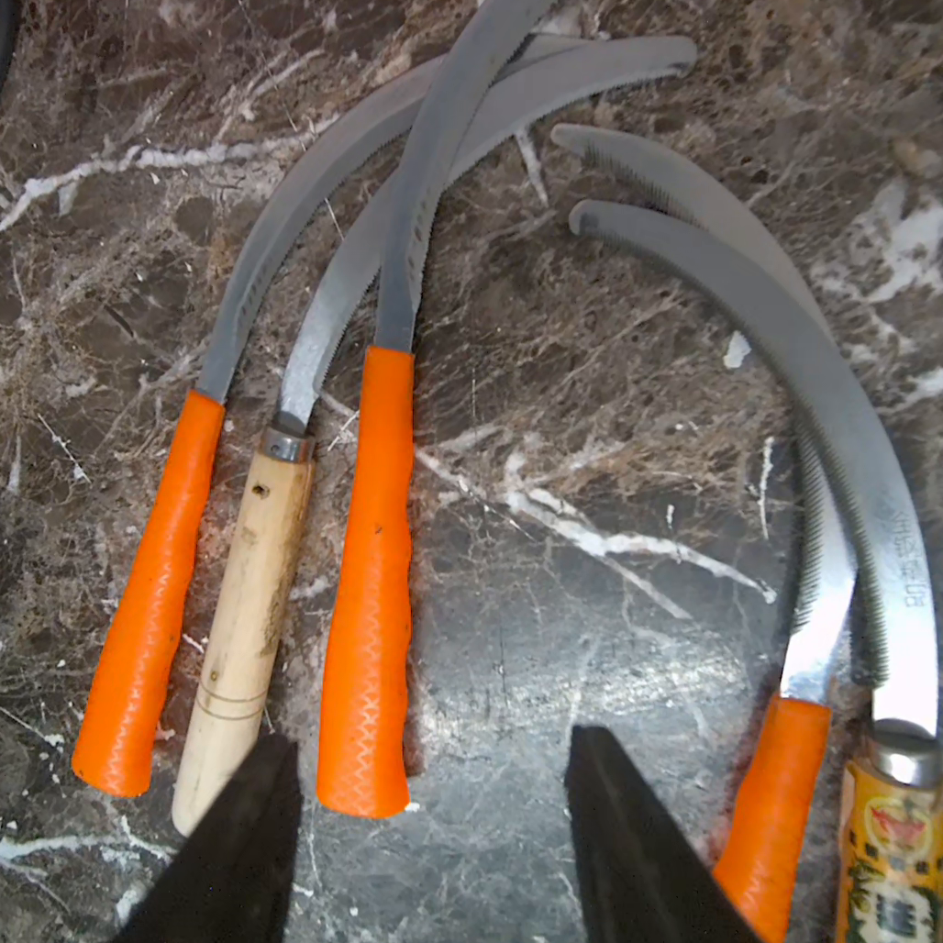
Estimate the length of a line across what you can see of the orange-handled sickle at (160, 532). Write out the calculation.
Real size ≈ 14.3 cm
Endpoints: (106, 792), (190, 392)
Apparent size = √((190 − 106)² + (792 − 392)²) = 409 px
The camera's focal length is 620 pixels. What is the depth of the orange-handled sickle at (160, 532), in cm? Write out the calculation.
Depth = focal length × real size ÷ apparent size = 620 × 14.3 ÷ 409 = 21.7 cm
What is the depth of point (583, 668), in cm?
19.7
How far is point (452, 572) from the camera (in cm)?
20.7
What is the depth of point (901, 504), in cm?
15.8
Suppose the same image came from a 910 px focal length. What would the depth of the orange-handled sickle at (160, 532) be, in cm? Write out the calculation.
Depth = focal length × real size ÷ apparent size = 910 × 14.3 ÷ 409 = 31.8 cm
